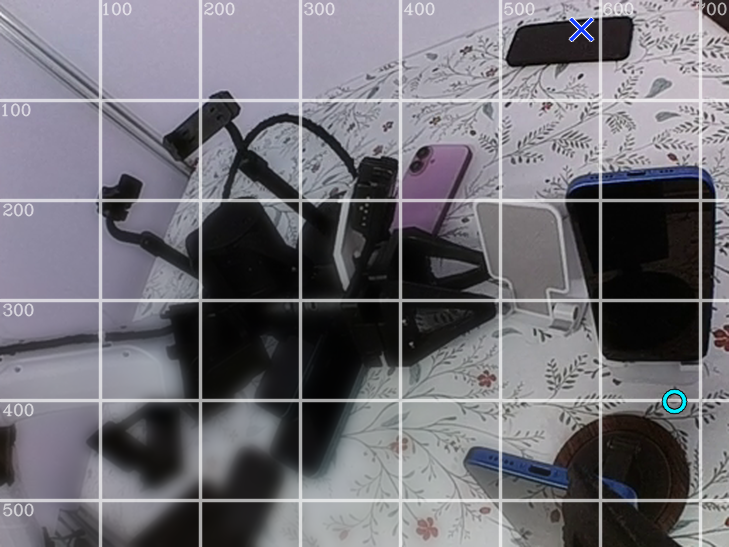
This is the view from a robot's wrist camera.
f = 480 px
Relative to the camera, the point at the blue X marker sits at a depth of 45.3 centimeters.
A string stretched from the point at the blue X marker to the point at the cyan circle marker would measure 40.8 centimeters.
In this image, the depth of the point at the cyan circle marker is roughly 26.0 centimeters.
